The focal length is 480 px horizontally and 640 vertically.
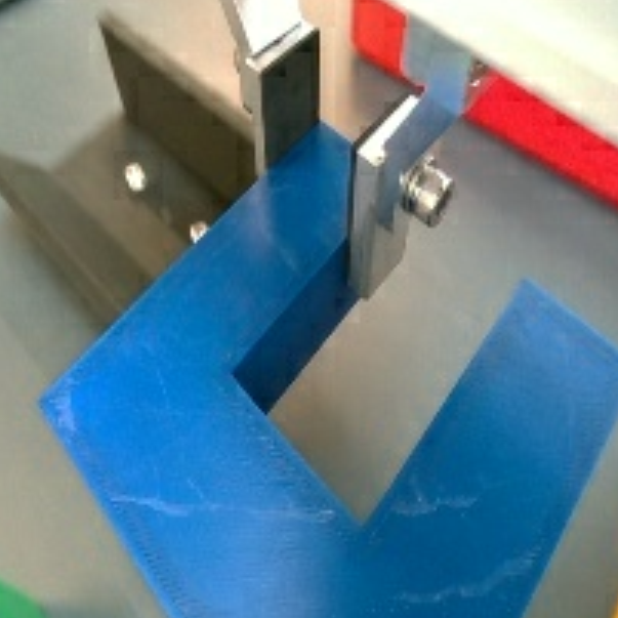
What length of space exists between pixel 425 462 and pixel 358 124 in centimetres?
21.0

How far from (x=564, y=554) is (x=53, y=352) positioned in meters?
0.221

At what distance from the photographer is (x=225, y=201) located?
245 millimetres

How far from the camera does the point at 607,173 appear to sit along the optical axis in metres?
0.242

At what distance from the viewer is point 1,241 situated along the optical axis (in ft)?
0.807

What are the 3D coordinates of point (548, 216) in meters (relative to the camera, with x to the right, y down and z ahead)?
(0.124, -0.036, 0.249)

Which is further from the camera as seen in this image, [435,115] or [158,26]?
[158,26]

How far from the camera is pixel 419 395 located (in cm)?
20.4

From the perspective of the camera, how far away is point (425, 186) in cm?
11.3

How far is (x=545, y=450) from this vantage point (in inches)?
3.98

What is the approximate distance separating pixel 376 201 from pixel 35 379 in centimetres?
17.3

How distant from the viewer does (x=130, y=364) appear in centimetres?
11.4

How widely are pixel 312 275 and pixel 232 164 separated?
11.5 cm

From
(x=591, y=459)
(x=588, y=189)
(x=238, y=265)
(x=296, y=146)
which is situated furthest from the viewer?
(x=588, y=189)

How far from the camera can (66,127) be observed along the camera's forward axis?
0.935ft

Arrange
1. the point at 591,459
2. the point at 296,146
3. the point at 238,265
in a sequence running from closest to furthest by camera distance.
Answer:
the point at 591,459 < the point at 238,265 < the point at 296,146

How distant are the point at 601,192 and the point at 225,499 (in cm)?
23.7

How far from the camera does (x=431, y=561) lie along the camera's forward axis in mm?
91

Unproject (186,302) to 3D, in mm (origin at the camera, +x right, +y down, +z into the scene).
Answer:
(-31, -1, 121)

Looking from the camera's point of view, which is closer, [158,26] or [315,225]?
[315,225]

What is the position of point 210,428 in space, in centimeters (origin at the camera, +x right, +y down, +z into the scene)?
(-2.2, 2.0, 10.5)

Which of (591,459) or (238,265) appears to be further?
(238,265)

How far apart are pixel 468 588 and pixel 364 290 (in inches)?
2.53
